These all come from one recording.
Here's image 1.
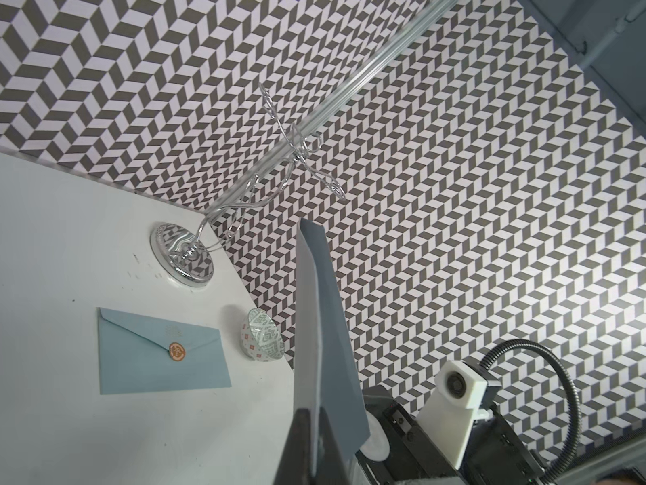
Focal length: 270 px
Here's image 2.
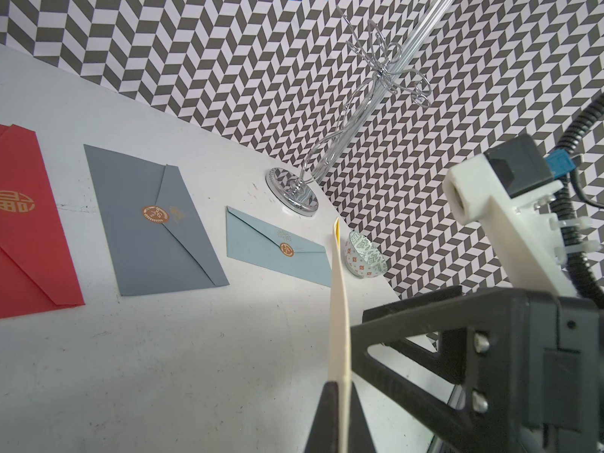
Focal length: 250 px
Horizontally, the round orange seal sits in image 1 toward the left.
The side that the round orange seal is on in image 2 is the left.
